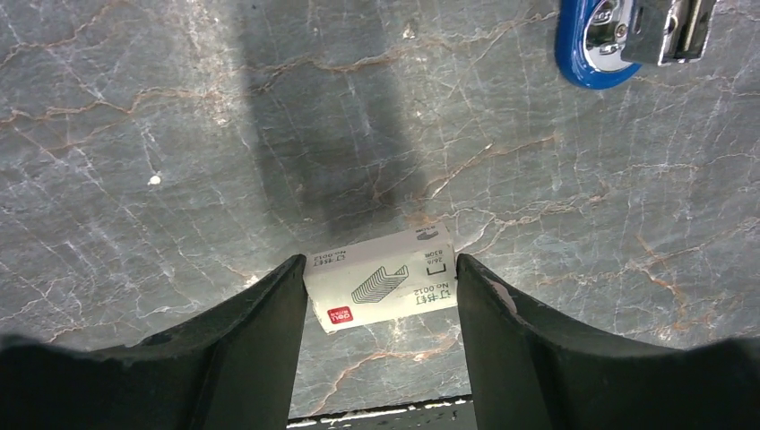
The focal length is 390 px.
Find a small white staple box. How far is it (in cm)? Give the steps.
Pixel: (381, 279)
Opposite edges: (310, 296), (454, 262)
Apparent span = sqrt((454 - 310)**2 + (296 - 262)**2) = 148 px
Actual span ~ 5.2 cm
Distance = focal length * actual span / apparent span = 390 * 5.2 / 148 = 13.7 cm
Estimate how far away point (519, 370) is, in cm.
8.0
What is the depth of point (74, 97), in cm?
12.4
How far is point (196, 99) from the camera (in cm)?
13.1
